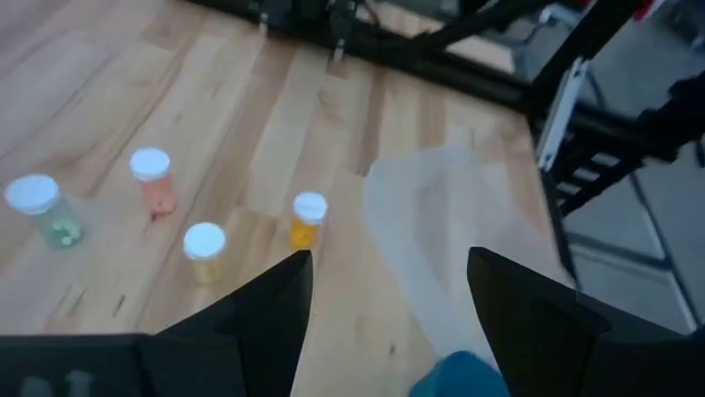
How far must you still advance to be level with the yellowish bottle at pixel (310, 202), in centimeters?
17.1 centimeters from the fingertips.
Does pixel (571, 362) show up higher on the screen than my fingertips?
No.
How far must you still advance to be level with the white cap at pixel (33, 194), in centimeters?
11.8 centimeters from the fingertips.
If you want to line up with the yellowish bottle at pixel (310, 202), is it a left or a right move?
The yellowish bottle at pixel (310, 202)? left.
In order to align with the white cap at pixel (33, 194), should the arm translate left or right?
From what I can see, left.
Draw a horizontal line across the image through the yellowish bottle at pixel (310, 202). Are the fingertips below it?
Yes.
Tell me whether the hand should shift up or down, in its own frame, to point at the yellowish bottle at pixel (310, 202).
It's down in the gripper's frame.
